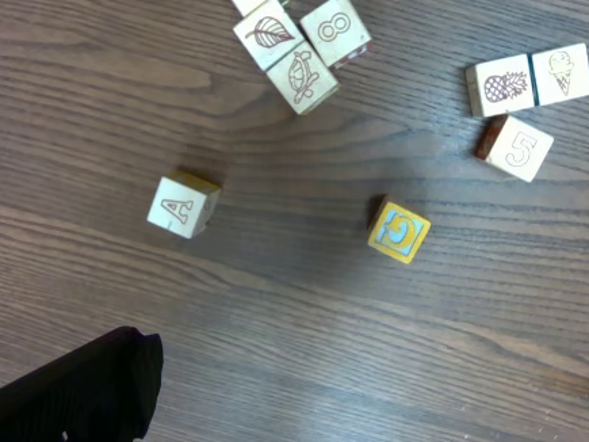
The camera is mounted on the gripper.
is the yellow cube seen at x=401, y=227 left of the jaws No
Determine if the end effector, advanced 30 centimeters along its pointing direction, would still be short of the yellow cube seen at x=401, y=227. No
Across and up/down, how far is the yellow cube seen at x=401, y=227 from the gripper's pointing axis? 2.4 centimeters right, 5.9 centimeters down
